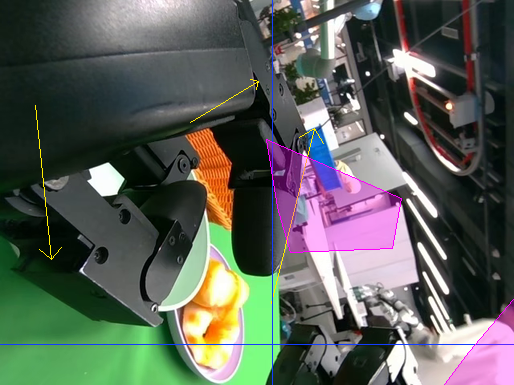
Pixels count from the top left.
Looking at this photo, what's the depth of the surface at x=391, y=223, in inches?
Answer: ~162.9 inches
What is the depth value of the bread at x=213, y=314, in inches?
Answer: ~16.1 inches
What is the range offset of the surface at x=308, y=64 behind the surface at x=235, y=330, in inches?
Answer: ~41.0 inches
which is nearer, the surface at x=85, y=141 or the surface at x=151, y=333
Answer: the surface at x=85, y=141
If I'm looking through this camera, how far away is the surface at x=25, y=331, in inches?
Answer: ~9.1 inches
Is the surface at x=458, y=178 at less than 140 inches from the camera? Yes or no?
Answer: no
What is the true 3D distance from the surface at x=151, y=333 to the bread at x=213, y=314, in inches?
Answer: ~3.2 inches
